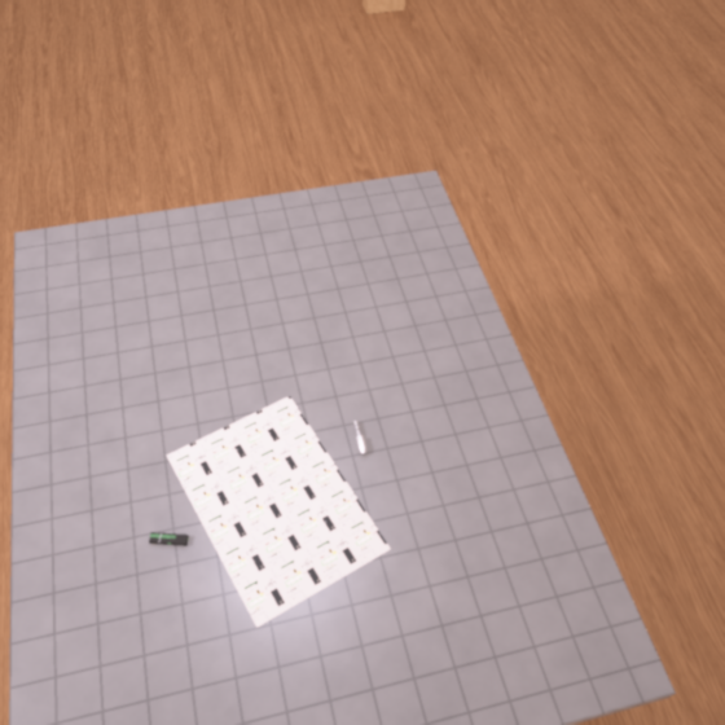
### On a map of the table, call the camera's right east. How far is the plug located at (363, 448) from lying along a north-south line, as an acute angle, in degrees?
16

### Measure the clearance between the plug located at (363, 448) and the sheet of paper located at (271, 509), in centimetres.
4.2

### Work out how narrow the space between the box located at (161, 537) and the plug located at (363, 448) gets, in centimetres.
27.6

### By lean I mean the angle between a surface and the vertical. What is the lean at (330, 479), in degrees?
90

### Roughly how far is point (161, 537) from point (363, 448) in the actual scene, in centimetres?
31.6

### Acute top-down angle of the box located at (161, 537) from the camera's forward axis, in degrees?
90

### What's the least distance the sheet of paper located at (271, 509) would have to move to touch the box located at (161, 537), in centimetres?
2.4

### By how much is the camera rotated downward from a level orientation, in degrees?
55

